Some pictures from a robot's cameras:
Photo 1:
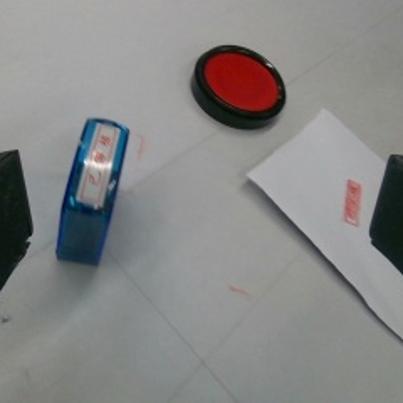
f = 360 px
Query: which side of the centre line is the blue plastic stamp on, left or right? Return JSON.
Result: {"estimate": "left"}
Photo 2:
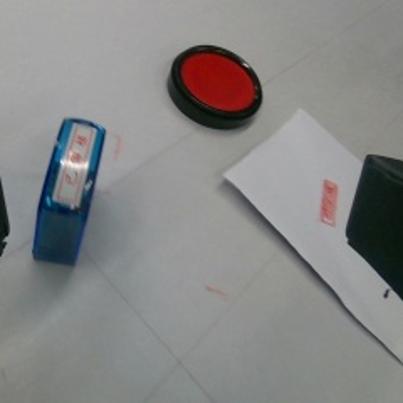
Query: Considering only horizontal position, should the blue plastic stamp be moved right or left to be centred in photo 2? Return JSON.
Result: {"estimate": "right"}
